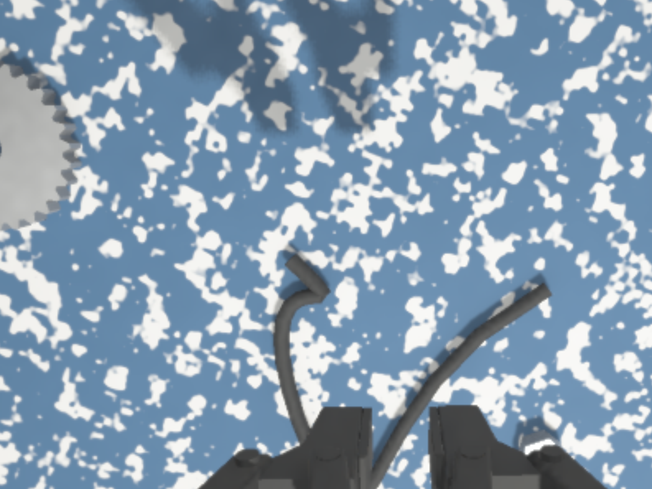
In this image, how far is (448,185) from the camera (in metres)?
0.222

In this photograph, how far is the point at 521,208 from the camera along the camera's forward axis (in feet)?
0.722

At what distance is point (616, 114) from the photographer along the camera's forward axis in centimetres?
21.0

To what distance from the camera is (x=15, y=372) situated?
0.254 metres

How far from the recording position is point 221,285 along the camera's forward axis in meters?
0.238

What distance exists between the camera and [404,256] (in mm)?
228

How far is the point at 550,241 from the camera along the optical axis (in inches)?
8.69

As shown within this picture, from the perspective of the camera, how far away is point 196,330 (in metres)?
0.242

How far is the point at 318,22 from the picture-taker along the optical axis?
217mm

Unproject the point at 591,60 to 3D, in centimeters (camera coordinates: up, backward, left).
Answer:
(6.3, -20.8, -9.2)
